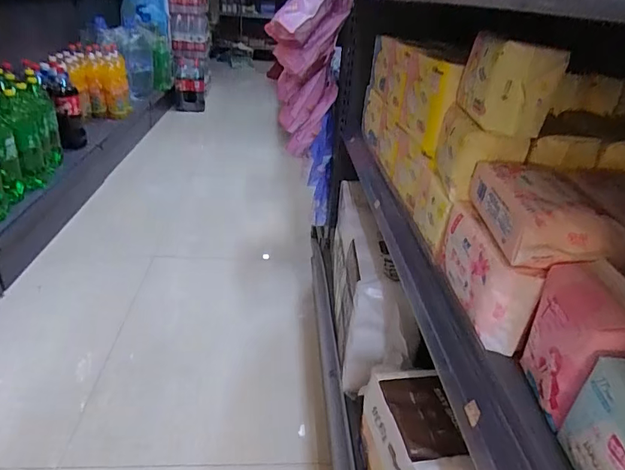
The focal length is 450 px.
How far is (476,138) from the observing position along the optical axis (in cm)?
49.5

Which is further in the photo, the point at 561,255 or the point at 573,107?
the point at 573,107

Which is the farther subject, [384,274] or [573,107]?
[384,274]

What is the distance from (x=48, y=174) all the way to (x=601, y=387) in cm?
195.3

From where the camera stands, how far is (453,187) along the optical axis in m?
0.529

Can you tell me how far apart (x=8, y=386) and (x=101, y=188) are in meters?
1.061

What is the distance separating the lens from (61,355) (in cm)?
139.4

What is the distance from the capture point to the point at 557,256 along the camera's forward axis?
1.256ft

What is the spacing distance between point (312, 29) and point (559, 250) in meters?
0.982

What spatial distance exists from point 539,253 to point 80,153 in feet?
7.873

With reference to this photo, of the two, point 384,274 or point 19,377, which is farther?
point 19,377

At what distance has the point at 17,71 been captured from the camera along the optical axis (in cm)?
211.6

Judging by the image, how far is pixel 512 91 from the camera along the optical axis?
473 millimetres

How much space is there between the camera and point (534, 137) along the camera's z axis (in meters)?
0.499

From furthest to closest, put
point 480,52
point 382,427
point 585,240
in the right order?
1. point 382,427
2. point 480,52
3. point 585,240

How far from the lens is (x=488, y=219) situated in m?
0.449

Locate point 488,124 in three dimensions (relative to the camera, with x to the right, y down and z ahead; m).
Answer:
(0.191, -0.120, 0.494)

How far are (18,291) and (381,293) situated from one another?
1.278 meters

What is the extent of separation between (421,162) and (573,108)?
21.2cm

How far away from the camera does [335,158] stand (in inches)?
52.51

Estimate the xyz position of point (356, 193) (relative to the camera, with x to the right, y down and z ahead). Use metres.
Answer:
(0.117, -0.109, 1.207)

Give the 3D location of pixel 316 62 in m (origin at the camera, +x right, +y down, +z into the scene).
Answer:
(0.012, -0.467, 1.227)

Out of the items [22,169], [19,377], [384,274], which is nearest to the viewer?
[384,274]
